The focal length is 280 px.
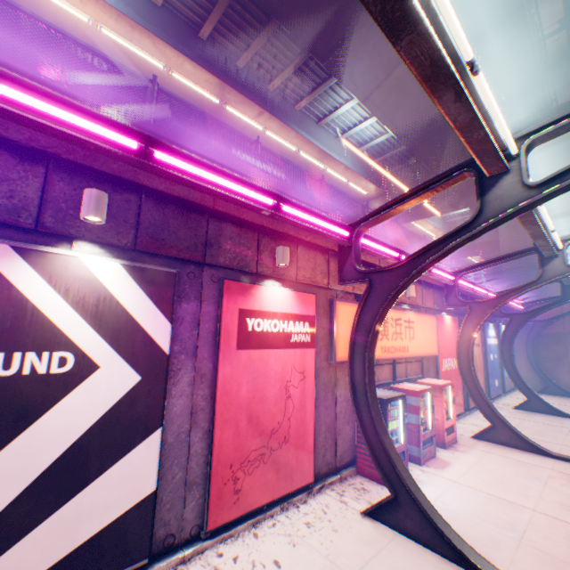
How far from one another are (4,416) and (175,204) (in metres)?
3.69

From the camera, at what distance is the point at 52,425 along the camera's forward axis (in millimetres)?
3598

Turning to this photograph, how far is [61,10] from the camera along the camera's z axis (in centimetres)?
941

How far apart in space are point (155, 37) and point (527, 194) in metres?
12.6

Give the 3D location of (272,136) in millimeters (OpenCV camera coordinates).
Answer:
(-679, -7797, 14984)

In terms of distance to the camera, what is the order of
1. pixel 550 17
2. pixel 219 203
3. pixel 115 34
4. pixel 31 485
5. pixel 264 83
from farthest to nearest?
pixel 550 17
pixel 264 83
pixel 115 34
pixel 219 203
pixel 31 485

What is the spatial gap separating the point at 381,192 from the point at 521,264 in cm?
1295

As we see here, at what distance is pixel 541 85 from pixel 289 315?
1696 cm

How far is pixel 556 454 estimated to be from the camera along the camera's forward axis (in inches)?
347

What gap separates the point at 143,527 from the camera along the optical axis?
4.15m

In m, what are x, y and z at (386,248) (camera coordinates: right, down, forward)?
(2.90, -1.06, 8.18)

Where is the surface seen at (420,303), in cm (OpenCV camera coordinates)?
(554, 75, 1163)

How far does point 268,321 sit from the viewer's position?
6090 millimetres

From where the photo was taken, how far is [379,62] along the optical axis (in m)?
10.9

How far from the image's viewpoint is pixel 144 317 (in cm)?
445

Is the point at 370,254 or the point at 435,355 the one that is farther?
the point at 435,355

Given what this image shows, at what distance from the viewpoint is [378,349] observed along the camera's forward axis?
863cm

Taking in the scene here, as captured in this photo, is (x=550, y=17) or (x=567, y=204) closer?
(x=567, y=204)

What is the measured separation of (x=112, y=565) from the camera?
3.86 metres

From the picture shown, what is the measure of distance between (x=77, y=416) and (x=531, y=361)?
86.8 feet

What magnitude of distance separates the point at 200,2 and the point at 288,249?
1096 cm

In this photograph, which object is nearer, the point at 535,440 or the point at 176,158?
the point at 176,158

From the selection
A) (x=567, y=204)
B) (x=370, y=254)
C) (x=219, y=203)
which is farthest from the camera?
(x=567, y=204)
